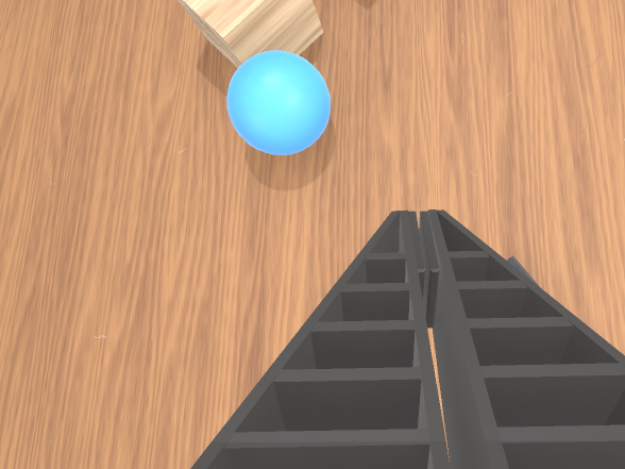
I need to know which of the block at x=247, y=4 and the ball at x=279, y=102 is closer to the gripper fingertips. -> The ball.
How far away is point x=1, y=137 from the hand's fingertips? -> Roughly 10.2 inches.
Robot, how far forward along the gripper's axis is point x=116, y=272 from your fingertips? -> Roughly 3.1 inches.
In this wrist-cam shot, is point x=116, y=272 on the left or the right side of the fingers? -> Left.
